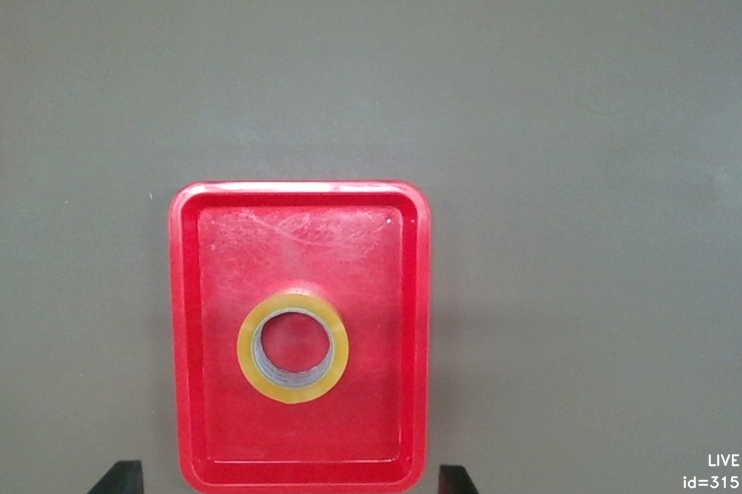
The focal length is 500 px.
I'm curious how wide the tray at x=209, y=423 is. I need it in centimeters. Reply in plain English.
The real width of the tray at x=209, y=423 is roughly 26.8 cm.

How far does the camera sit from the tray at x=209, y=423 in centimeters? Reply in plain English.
Relative to the camera, the tray at x=209, y=423 sits at a depth of 56.5 cm.

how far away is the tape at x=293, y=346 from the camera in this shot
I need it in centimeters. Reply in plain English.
The tape at x=293, y=346 is at a depth of 55.5 cm.

